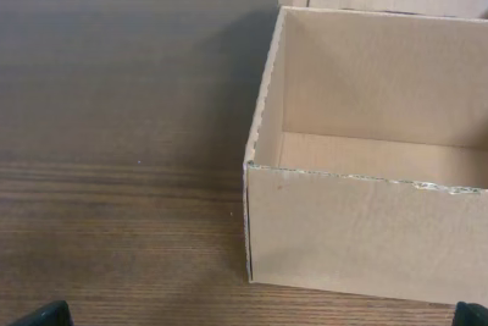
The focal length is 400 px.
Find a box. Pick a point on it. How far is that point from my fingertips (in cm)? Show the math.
Where the fingertips would meet: at (265, 322), depth ≈ 9.5 cm
Box: at (453, 165), depth ≈ 29.4 cm
Ahead = object depth - fingertip depth = 29.4 - 9.5 = 19.9 cm
Right of the fingertips ≈ 14.0 cm
Down from the fingertips ≈ -4.3 cm
Distance = √(ahead² + right² + down²) = √(19.9² + 14.0² + (-4.3)²) = 24.7 cm
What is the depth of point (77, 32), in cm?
42.2
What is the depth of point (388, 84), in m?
0.275
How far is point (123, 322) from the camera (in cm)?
22.0
